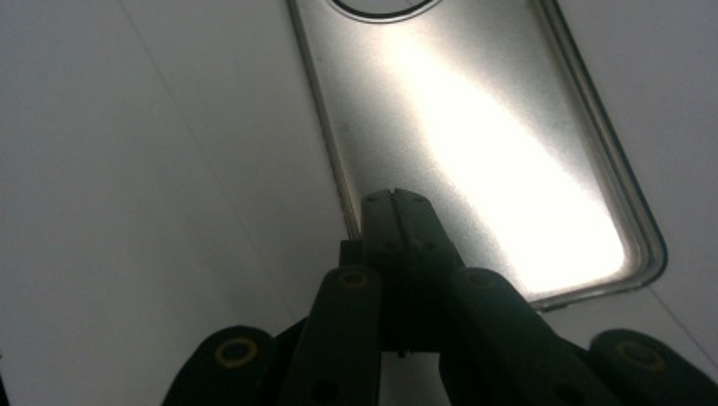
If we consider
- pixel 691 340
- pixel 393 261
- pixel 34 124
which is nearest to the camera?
pixel 393 261

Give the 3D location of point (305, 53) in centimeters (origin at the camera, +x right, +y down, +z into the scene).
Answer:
(-1.9, -5.4, 13.3)

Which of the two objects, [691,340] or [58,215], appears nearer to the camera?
[691,340]

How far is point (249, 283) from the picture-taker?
0.124 m

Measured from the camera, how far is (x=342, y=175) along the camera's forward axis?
124mm

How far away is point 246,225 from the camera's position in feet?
0.419

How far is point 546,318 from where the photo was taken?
0.105 meters

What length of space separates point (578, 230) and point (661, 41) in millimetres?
64

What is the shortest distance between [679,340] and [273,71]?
0.491 feet

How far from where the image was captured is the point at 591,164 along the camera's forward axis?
10.9 centimetres

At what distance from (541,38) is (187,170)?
0.130m

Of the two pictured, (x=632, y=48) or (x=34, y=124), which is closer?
(x=632, y=48)

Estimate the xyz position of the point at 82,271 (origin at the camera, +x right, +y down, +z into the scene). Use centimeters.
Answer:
(-10.4, 2.6, 13.8)

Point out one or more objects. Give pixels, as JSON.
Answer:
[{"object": "clear phone case", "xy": [474, 127]}]

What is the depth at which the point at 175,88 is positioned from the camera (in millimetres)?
142

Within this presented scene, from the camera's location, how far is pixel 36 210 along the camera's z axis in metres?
0.146

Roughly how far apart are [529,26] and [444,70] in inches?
1.19

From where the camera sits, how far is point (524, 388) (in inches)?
1.82
